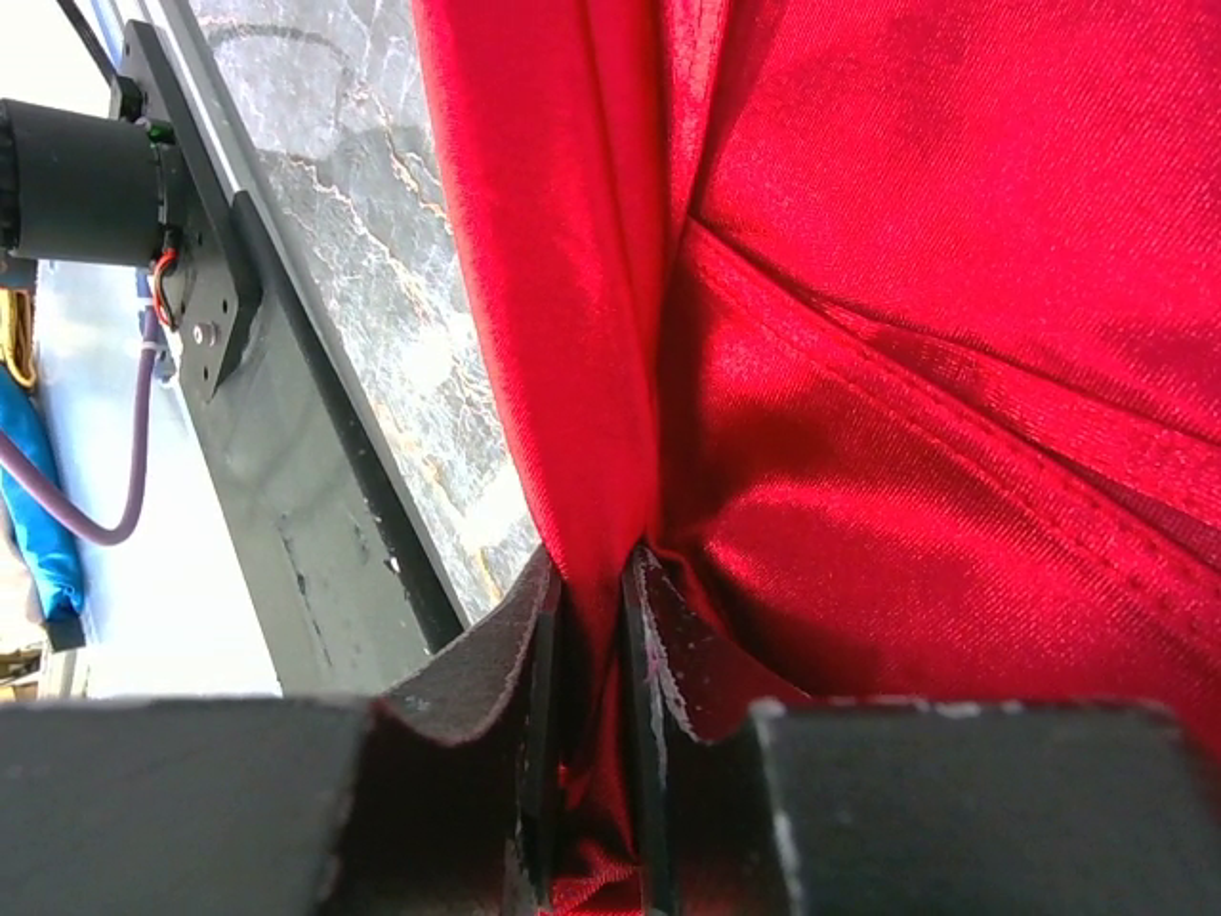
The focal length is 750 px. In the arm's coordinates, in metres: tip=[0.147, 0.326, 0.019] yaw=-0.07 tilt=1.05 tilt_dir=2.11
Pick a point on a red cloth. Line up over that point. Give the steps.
Red cloth: at (846, 285)
Spot straight below the gripper: (628, 557)
Gap right in the image ≈ 0.048 m
Gap up in the image ≈ 0.050 m
Image right, in the arm's axes = (cos(yaw), sin(yaw)) = (cos(-0.07), sin(-0.07)) = (0.998, -0.070)
Image up, in the arm's axes = (-sin(yaw), cos(yaw)) = (0.070, 0.998)
Move = gap right × image right + gap up × image up = 0.048 × (0.998, -0.070) + 0.050 × (0.070, 0.998) = (0.051, 0.047) m
Goal = tip + move = (0.147, 0.326) + (0.051, 0.047) = (0.198, 0.373) m
Length of the move = √(0.051² + 0.047²) = 0.069 m
Lined up before the move (within 0.02 m)? 0.069 ≥ 0.02, so no
